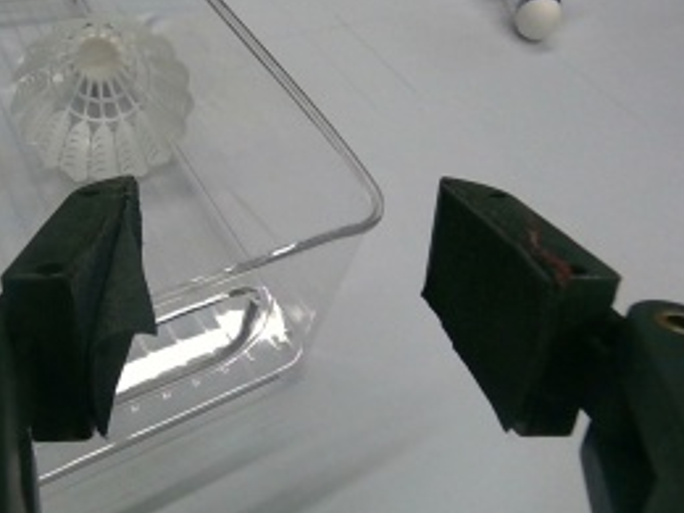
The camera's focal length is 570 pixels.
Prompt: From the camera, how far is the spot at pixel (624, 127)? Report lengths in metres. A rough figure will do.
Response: 0.35 metres

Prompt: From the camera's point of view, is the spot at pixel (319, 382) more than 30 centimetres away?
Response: No

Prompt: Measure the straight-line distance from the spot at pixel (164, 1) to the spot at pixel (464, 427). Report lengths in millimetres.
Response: 272 millimetres

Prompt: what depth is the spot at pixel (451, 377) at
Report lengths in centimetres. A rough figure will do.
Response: 21 centimetres

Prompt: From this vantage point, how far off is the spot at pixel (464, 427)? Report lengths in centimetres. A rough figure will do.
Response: 20 centimetres

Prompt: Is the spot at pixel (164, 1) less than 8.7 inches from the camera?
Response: No

